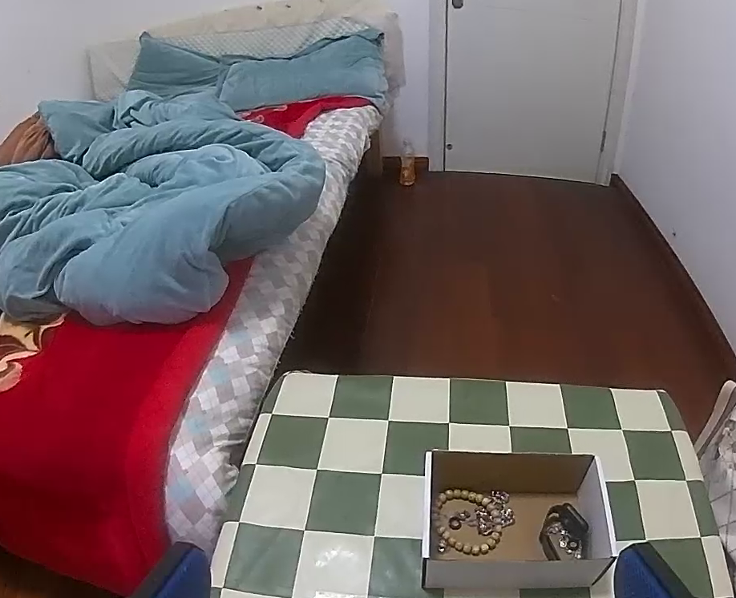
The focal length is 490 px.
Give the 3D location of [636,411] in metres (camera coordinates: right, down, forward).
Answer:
(0.367, 0.142, 0.588)

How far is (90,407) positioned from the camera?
0.585m

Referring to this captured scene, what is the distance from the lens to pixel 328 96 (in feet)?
6.183

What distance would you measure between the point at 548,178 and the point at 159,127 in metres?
1.987

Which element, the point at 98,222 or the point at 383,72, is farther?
the point at 383,72

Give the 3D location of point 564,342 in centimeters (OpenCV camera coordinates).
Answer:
(59.3, 11.8, 140.3)

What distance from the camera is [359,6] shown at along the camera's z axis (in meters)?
1.987

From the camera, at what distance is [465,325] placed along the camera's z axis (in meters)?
1.484

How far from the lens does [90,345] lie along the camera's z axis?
27.23 inches

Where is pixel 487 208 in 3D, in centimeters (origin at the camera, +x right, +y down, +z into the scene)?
(52.1, -41.7, 214.4)

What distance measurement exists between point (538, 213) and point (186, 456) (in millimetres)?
1929

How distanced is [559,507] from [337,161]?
116.0cm

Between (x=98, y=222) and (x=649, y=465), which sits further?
(x=98, y=222)

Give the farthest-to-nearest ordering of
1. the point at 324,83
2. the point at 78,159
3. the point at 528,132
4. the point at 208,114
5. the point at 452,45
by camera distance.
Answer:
the point at 528,132 > the point at 452,45 > the point at 324,83 > the point at 208,114 > the point at 78,159

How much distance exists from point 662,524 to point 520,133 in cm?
222.1

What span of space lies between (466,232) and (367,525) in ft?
5.307

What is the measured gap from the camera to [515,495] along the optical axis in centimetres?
50.1

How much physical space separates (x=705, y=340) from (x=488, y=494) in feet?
4.407

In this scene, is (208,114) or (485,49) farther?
(485,49)

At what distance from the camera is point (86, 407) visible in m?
0.585

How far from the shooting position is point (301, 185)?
820 mm

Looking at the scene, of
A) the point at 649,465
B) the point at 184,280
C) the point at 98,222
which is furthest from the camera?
the point at 98,222

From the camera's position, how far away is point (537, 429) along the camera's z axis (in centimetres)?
57.9
